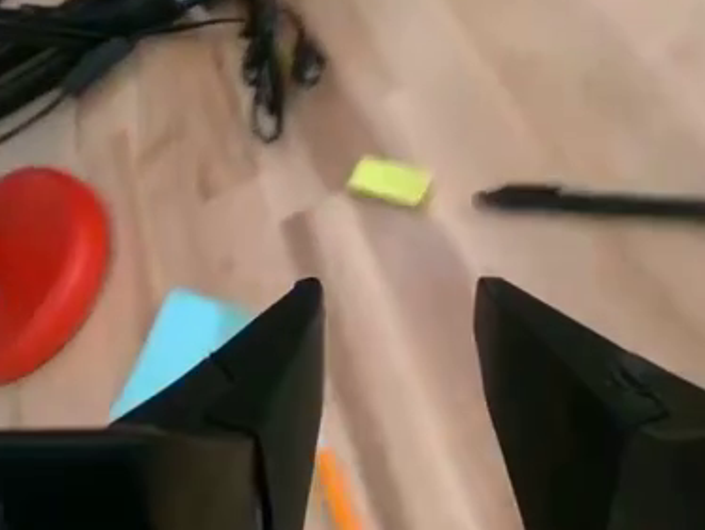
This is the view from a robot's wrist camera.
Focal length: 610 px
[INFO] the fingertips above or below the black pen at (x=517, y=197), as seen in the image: Below
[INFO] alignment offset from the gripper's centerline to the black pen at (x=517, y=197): Right 75 millimeters, down 53 millimeters
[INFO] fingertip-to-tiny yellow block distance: 234 millimeters
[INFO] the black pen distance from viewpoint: 310 millimeters
